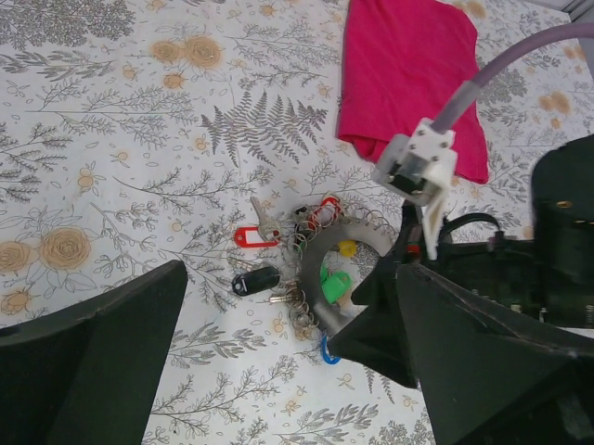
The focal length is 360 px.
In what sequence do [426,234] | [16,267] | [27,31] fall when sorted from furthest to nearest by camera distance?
1. [27,31]
2. [16,267]
3. [426,234]

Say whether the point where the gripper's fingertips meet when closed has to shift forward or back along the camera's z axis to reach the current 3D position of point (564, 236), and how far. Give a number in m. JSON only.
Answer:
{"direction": "forward", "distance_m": 0.019}

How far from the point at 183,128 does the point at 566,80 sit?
0.694m

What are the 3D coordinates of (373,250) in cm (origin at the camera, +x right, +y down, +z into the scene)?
(8.6, 2.7, 41.8)

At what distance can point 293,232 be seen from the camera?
0.392m

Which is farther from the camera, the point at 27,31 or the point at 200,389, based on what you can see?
the point at 27,31

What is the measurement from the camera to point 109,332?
0.091 metres

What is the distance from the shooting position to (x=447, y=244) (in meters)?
0.251

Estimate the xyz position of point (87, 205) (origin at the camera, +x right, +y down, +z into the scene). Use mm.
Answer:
(-197, -21, 333)

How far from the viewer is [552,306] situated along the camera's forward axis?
208mm

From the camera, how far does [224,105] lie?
16.13 inches

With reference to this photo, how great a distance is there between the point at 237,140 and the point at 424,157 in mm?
250

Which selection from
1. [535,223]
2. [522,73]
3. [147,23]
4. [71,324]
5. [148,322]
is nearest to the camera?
[71,324]

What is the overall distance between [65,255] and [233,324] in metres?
0.162

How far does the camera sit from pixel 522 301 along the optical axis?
21.5 centimetres

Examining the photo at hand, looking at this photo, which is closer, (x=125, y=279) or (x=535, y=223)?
(x=535, y=223)

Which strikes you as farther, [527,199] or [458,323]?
[527,199]

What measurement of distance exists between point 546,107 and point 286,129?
48.5 centimetres

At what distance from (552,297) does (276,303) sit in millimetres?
235

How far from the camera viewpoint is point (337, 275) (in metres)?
0.388

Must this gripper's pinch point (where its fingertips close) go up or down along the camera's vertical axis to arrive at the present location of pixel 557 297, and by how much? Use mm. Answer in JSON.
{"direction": "down", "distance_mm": 21}

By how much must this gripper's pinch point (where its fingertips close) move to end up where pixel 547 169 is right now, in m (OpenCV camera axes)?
(0.124, -0.047, 0.024)

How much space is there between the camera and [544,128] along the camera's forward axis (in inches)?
23.32

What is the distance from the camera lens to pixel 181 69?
1.328 feet

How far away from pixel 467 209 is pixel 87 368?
19.29 inches

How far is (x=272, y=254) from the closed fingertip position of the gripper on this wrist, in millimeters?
230

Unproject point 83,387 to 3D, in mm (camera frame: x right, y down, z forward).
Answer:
(-49, 36, 80)
